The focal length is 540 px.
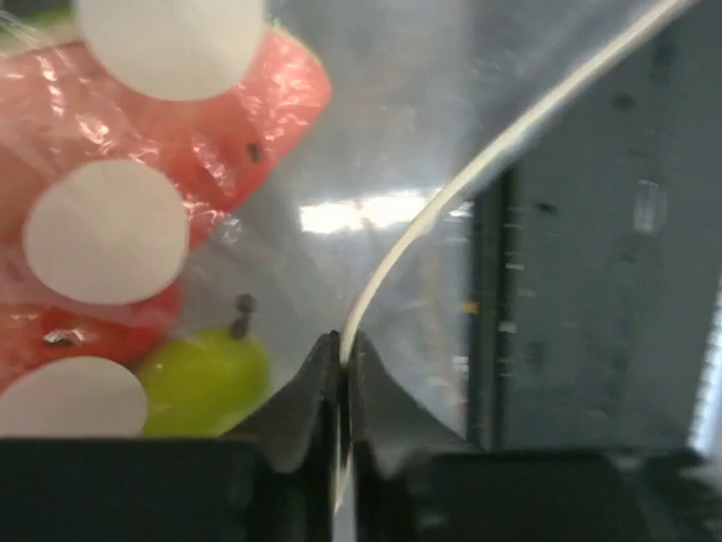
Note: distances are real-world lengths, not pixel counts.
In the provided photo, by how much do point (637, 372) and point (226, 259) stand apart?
0.689 feet

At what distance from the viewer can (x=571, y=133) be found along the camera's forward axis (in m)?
0.218

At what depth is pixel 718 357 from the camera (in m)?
0.282

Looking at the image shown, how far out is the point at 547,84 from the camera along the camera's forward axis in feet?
0.685

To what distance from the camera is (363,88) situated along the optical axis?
0.193 metres

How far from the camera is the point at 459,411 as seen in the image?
256mm

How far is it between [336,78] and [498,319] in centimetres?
12.7

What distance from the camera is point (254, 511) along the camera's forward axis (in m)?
0.037

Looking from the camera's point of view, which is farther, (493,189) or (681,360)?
(681,360)

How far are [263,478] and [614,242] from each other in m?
0.235

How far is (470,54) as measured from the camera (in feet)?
0.652

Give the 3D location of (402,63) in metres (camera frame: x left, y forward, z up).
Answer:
(-0.015, 0.194, 0.075)

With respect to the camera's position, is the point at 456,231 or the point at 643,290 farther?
the point at 643,290

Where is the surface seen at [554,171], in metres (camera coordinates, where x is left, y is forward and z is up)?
(-0.079, 0.222, 0.041)

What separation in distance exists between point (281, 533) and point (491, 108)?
18.9 cm

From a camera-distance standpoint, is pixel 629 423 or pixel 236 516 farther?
pixel 629 423

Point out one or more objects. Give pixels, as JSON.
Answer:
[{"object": "red-pink slice", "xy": [263, 108]}, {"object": "green fruit", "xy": [199, 379]}]

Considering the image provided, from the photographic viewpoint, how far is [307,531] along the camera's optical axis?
52mm
